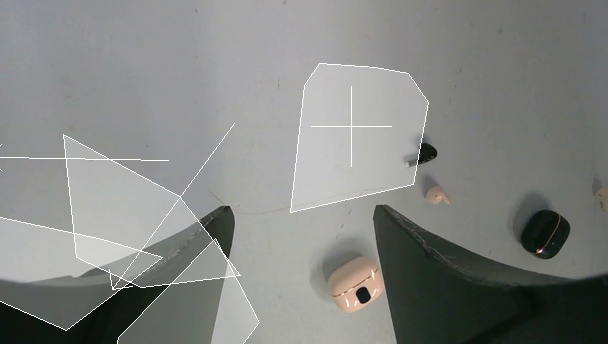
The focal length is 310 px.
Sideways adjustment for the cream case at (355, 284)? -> Roughly 4.7 centimetres to the right.
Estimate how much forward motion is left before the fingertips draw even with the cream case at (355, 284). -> That'd be 2.3 centimetres.
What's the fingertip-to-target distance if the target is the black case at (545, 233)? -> Something like 32.1 centimetres.
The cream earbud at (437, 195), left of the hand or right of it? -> Right.
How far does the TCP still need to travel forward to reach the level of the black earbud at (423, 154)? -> Roughly 12.4 centimetres ahead of the tips.
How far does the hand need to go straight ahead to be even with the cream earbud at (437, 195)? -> Close to 9.8 centimetres.
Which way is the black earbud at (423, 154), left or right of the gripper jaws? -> Right, as far as I can tell.
